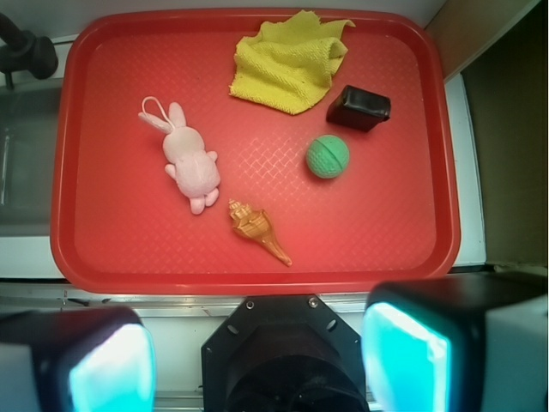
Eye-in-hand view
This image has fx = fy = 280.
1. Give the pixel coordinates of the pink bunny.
(190,164)
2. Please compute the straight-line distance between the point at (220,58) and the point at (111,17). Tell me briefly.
Just about 13.2 centimetres.
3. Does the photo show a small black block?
Yes
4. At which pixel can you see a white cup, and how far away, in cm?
This image doesn't seem to have a white cup in it.
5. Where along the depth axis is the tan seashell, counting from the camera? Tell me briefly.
Close to 26.4 centimetres.
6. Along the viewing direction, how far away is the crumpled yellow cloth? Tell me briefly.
About 29.1 centimetres from the camera.
